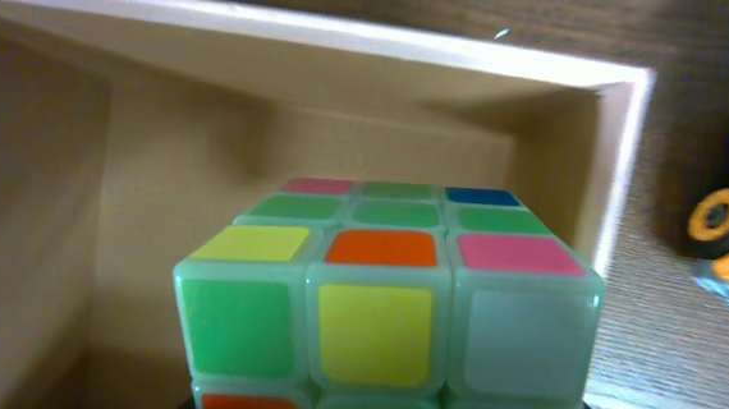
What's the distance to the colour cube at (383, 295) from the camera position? Roughly 5.3 cm.
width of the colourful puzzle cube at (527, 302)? Roughly 1.8 cm.
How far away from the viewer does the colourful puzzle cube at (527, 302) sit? Roughly 5.2 cm.
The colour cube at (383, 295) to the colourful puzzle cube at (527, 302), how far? Roughly 1.8 cm.
